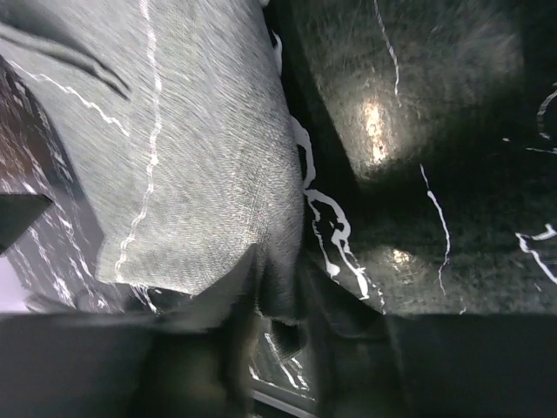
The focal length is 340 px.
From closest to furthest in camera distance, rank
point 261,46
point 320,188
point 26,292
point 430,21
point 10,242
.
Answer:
point 430,21 → point 261,46 → point 320,188 → point 10,242 → point 26,292

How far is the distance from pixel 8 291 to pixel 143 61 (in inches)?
28.72

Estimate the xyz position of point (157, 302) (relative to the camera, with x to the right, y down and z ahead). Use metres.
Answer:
(-0.112, 0.081, 0.306)

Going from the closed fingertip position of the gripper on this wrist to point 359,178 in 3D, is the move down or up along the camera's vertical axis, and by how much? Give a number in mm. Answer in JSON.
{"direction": "up", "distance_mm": 34}

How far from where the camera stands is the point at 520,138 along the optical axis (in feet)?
0.34

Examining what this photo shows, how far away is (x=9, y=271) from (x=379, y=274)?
0.77m

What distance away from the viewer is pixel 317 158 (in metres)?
0.15

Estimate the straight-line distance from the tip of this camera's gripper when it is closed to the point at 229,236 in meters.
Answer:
0.03

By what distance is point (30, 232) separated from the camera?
0.48 metres

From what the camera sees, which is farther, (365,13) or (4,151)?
(4,151)

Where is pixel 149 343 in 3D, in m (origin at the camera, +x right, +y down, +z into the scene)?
(-0.016, 0.016, 0.041)

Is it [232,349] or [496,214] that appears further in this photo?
[496,214]

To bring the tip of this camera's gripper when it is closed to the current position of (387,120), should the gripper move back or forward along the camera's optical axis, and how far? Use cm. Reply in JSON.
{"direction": "back", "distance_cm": 2.5}

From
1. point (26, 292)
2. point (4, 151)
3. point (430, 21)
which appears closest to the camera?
point (430, 21)

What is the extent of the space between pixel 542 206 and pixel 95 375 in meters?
0.12

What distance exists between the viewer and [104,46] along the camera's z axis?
0.20m

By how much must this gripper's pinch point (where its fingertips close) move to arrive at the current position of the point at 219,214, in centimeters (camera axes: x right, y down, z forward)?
(-2.8, -1.8, 1.5)

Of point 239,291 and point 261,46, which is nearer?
point 239,291

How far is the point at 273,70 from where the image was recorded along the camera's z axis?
5.01 inches

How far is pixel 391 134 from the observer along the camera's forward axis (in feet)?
0.41

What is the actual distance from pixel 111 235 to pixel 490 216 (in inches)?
9.47

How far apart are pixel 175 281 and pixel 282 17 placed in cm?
15.2

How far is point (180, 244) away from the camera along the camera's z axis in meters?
0.20

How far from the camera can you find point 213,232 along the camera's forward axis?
0.564ft

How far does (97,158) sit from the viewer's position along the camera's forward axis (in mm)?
248

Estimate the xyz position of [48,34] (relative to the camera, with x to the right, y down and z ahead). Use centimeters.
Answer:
(-15.9, -12.1, 22.9)

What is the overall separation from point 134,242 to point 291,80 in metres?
0.15
